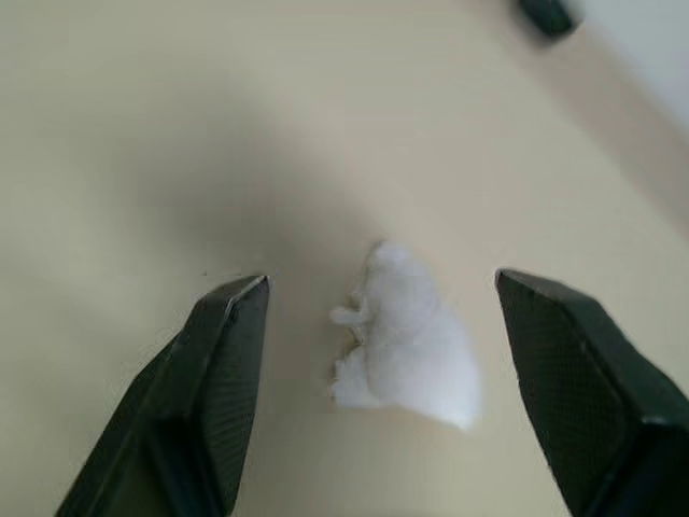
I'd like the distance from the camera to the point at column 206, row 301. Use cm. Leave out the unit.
7.7
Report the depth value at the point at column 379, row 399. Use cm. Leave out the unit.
14.4
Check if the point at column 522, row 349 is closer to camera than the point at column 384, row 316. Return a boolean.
True
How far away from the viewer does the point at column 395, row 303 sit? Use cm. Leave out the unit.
16.7
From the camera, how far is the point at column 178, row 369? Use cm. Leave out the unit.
6.4
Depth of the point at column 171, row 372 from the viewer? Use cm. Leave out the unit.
6.4
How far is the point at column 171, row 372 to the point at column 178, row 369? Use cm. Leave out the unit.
0.1
